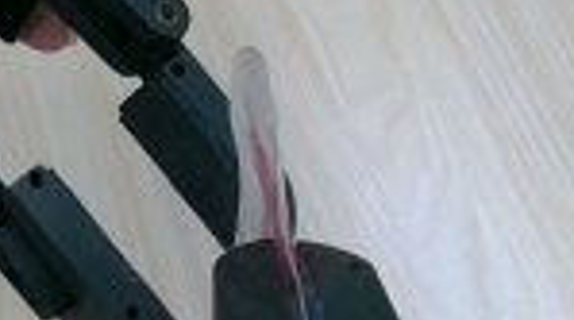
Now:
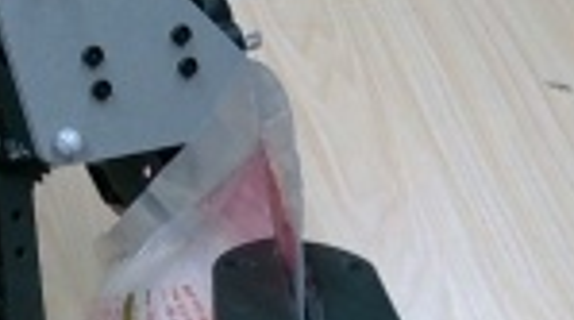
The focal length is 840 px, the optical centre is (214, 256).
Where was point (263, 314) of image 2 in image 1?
on the gripper
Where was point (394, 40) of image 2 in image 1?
out of view
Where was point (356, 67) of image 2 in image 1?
out of view
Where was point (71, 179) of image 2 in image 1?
out of view
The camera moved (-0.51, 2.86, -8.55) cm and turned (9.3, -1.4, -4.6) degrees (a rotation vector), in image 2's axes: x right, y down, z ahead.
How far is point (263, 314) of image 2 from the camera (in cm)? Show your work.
Match in image 1: it moves with the camera, so can't triangulate
Depth: about 9.3 cm
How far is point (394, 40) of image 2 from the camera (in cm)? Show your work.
Match in image 1: out of view, so can't triangulate
Depth: about 50.5 cm
